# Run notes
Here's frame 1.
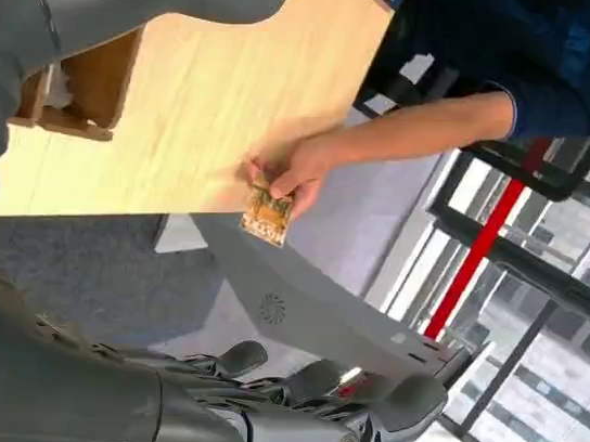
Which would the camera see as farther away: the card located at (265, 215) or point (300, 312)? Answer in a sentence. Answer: Of the card located at (265, 215) and point (300, 312), the one with the larger depth is point (300, 312).
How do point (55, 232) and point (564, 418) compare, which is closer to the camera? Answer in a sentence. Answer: The nearer to the camera, of point (55, 232) and point (564, 418), is point (55, 232).
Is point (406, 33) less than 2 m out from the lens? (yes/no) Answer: Yes.
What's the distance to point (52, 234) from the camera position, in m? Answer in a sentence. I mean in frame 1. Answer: Point (52, 234) has a depth from the camera of 1.27 m.
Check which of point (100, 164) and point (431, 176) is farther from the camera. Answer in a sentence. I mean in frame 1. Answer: Checking point (100, 164) against point (431, 176), the farther from the camera turns out to be point (431, 176).
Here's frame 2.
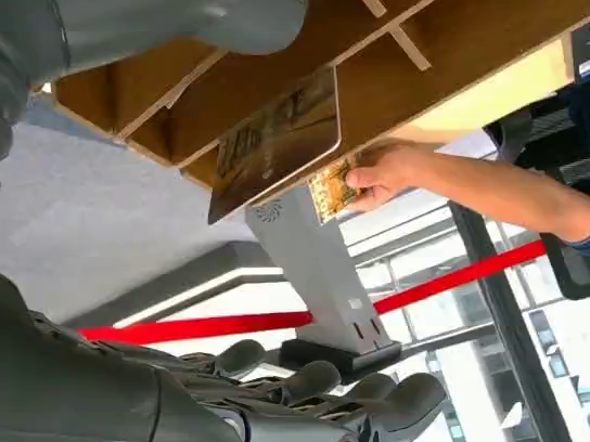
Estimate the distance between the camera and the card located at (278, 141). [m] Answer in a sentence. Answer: From where the picture was taken, the card located at (278, 141) is about 0.16 m away.
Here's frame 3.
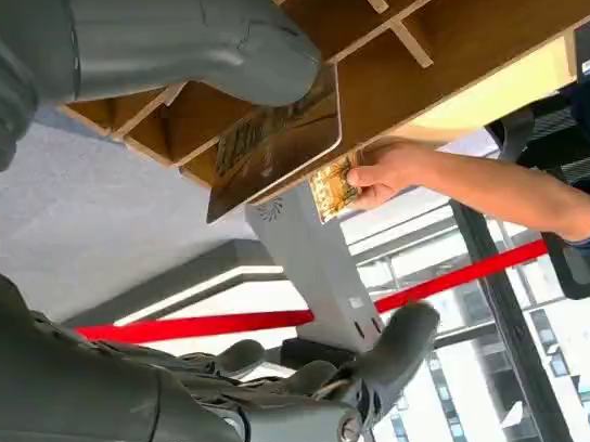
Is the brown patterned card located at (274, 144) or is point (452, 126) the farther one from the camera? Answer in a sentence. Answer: Of the two, the brown patterned card located at (274, 144) and point (452, 126), the farther is point (452, 126).
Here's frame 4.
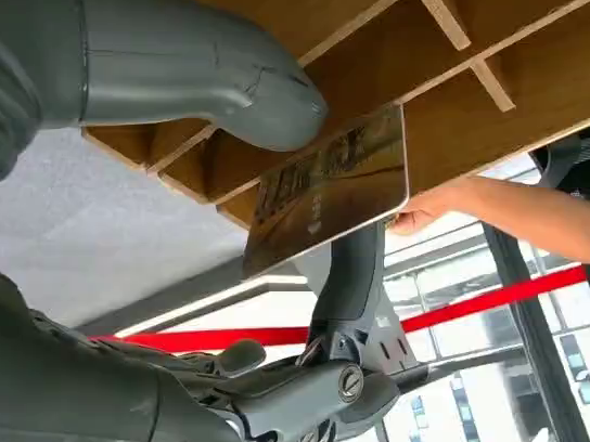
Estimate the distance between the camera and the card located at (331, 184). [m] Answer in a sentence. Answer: The picture puts the card located at (331, 184) at a depth of 0.14 m.
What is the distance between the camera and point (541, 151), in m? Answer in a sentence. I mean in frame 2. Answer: Seen from the camera, point (541, 151) lies at a depth of 1.03 m.
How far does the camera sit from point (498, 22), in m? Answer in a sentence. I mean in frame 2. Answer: From the lens, point (498, 22) is about 0.15 m away.
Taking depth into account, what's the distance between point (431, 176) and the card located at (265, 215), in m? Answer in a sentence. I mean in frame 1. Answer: From point (431, 176) to the card located at (265, 215) it is 2.77 m.
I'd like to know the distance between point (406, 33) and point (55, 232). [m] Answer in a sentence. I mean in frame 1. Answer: A string stretched from point (406, 33) to point (55, 232) would measure 1.02 m.
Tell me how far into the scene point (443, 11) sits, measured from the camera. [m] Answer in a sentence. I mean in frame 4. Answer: Point (443, 11) has a depth from the camera of 0.11 m.
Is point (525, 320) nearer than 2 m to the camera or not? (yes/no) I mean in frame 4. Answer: No.
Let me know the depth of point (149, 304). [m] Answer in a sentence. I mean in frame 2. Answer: Point (149, 304) lies at roughly 3.81 m from the camera.
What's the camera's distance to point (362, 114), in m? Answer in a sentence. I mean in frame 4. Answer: Relative to the camera, point (362, 114) sits at a depth of 0.14 m.
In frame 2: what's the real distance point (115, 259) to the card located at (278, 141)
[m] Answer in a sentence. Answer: The card located at (278, 141) lies at a distance from point (115, 259) of about 3.19 m.
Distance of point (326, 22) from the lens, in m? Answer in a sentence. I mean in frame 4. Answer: The estimated depth of point (326, 22) from the camera is 0.12 m.
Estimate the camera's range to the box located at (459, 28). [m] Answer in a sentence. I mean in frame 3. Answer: The z-distance from the camera to the box located at (459, 28) is 0.16 m.
